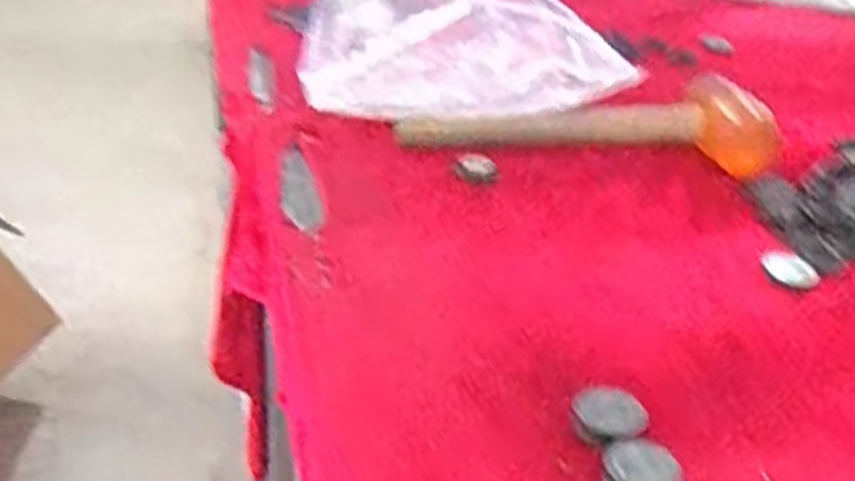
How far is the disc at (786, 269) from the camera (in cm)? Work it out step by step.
Opposite edges: (765, 254), (812, 289)
True size ≈ 3.8 cm
Size in the image = √((812 − 765)² + (289 − 254)²) = 59 px
Focal length ≈ 980 px
Depth = focal length × true size ÷ size in the image = 980 × 3.8 ÷ 59 = 63.1 cm
